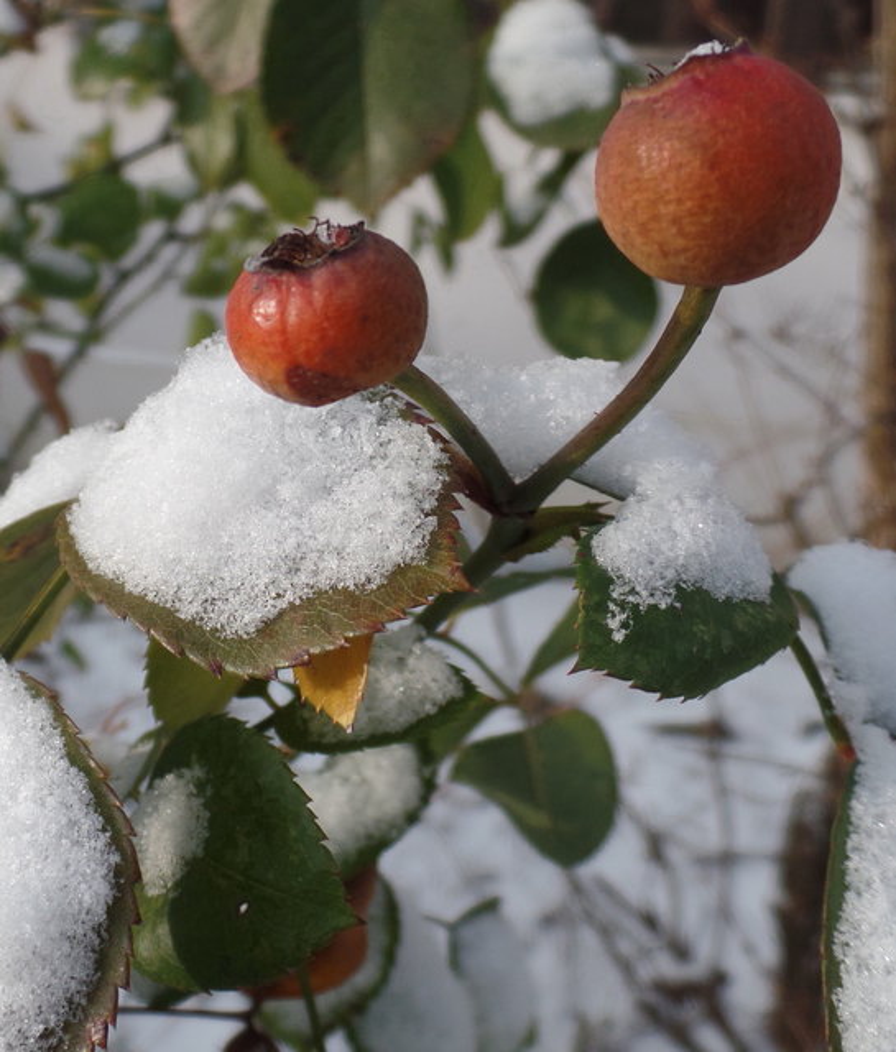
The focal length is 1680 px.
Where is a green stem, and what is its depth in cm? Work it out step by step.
Location: (622, 401)
Opposite edges: (521, 512), (720, 290)
Apparent span = sqrt((720 - 521)^2 + (512 - 290)^2) = 298 px
Physical span: about 2.3 cm
Depth = focal length * physical span / apparent span = 1680 * 2.3 / 298 = 13.0 cm
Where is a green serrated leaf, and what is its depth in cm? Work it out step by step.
Location: (240, 868)
Opposite edges: (234, 987), (244, 727)
Apparent span = sqrt((244 - 234)^2 + (987 - 727)^2) = 260 px
Physical span: about 2.2 cm
Depth = focal length * physical span / apparent span = 1680 * 2.2 / 260 = 14.2 cm
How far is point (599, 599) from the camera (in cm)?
13.0
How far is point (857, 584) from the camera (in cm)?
16.3
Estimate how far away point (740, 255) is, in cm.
11.8
